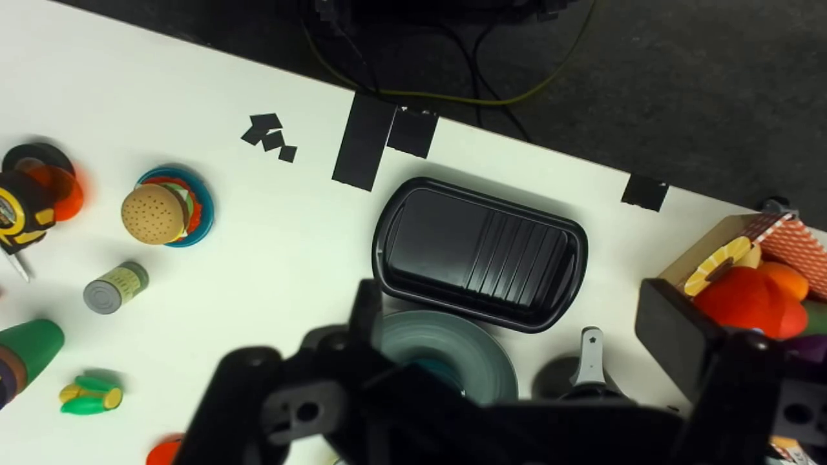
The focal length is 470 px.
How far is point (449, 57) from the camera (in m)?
1.314
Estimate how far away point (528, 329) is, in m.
0.598
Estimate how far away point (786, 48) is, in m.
1.290
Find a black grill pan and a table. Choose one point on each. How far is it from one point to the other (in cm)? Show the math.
Black grill pan: pixel (481, 252), depth ≈ 59.3 cm
Table: pixel (259, 278), depth ≈ 61.0 cm
Gap across the image ≈ 28.6 cm
Depth gap = 61.0 − 59.3 = 1.7 cm
Distance = √(gap across the image² + depth gap²) = √(28.6² + 1.7²) = 28.7 cm
